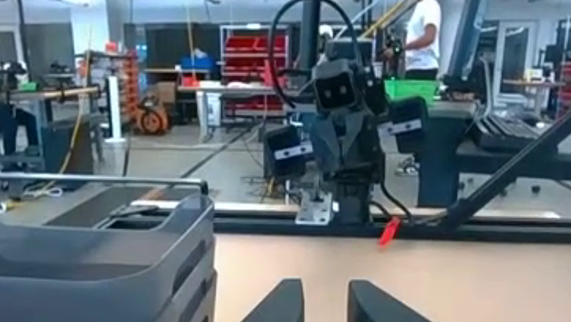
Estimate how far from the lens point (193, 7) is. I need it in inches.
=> I'd estimate 174.3 in.
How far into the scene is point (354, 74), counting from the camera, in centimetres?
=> It's roughly 55.2 cm from the lens.
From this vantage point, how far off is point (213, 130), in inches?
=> Roughly 168.3 in from the viewpoint.
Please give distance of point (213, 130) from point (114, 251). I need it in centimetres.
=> Approximately 398.4 cm.
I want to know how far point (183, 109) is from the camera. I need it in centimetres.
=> The camera is 443.5 cm from point (183, 109).
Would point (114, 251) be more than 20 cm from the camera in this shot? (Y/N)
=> Y.
